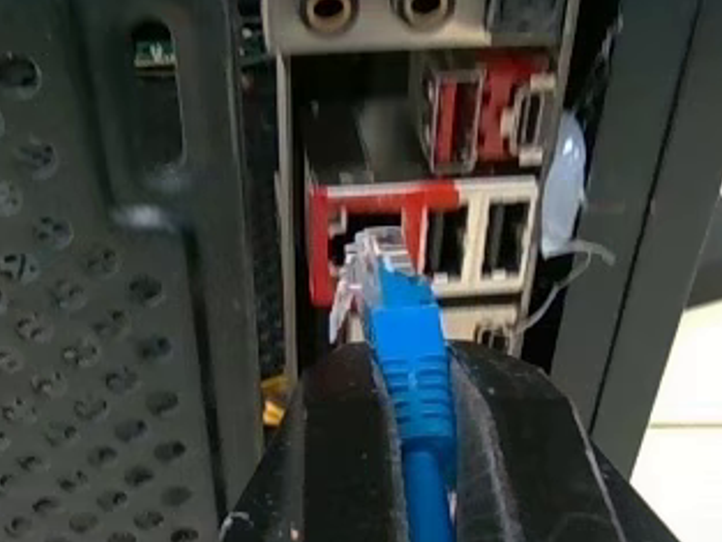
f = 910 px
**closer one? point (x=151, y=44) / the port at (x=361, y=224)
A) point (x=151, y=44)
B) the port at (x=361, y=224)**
A)

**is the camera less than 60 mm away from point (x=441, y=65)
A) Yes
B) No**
B)

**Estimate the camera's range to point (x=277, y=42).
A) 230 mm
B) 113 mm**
B)

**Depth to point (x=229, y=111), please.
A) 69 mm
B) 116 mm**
B)

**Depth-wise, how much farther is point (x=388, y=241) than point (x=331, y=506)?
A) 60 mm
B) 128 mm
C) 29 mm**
A)

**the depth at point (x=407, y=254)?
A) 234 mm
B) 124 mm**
B)

